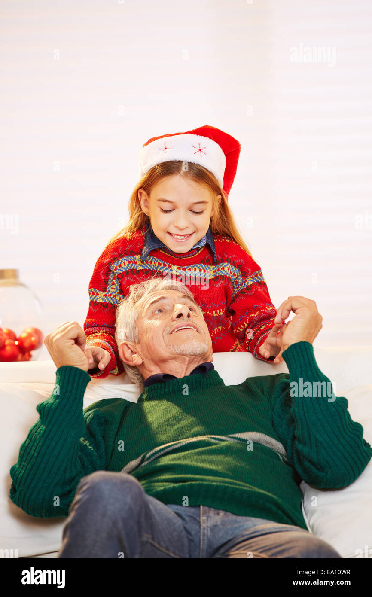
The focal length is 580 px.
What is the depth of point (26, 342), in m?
2.441
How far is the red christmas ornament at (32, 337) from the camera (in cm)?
249.8
